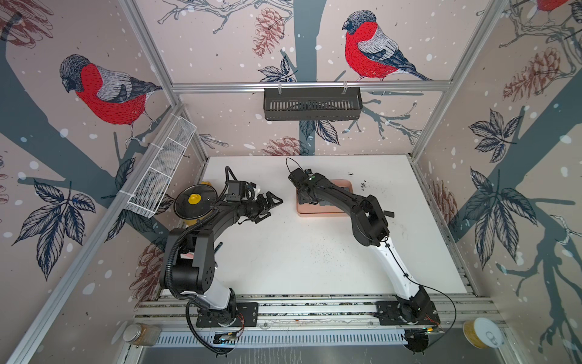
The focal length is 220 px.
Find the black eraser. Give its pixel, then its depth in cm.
(388, 213), 100.2 cm
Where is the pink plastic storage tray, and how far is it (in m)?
(312, 210), 1.002 m
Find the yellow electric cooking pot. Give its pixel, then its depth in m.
(193, 202), 0.885 m
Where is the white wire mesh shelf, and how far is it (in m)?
(147, 197), 0.802 m
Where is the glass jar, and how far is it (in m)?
(144, 334), 0.654 m
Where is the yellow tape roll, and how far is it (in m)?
(481, 333), 0.670 m
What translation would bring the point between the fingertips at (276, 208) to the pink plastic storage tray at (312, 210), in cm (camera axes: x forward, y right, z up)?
9.7, 15.5, -2.3
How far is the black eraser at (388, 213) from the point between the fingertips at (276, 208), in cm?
51.0
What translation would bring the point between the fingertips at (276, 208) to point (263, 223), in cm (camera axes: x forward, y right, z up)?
-1.3, -5.2, -6.1
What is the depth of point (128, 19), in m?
0.736
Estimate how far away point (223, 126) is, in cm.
110.1
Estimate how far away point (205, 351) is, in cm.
68.7
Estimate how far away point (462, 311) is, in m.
0.760
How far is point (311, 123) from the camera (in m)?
1.124
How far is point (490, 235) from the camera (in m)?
0.761
